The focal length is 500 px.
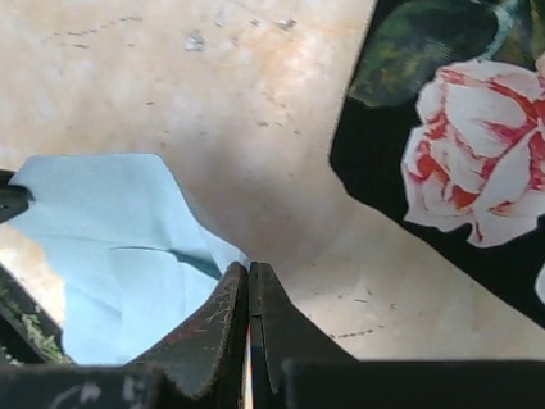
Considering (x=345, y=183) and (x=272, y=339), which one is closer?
(x=272, y=339)

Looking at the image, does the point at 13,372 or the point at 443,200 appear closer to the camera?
the point at 13,372

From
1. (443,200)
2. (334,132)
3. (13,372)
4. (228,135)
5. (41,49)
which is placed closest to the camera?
(13,372)

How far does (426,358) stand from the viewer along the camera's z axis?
17.4 cm

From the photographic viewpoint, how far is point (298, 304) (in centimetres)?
19.2

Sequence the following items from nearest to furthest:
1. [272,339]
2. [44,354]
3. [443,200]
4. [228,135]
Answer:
[272,339]
[443,200]
[228,135]
[44,354]

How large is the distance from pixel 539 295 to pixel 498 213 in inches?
0.92

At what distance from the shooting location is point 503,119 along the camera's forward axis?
133mm

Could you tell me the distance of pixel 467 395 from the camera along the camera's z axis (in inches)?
1.31

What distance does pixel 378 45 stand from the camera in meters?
0.15

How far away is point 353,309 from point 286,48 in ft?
0.33

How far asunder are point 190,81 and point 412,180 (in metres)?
0.11

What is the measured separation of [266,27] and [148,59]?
0.06 m

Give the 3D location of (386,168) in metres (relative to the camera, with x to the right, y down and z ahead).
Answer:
(0.034, -0.011, 0.151)

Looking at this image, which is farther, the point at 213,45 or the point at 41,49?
the point at 41,49

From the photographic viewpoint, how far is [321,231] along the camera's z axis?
186 millimetres

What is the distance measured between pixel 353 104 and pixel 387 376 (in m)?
0.14

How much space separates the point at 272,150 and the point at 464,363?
16.2 centimetres

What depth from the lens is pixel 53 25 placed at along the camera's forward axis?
249 mm

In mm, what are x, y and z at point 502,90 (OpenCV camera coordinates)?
(61, -30, 134)

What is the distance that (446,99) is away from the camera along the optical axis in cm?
14.2

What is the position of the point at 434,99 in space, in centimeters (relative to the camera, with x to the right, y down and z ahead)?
(4.6, -3.0, 14.4)

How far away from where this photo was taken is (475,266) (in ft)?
0.45
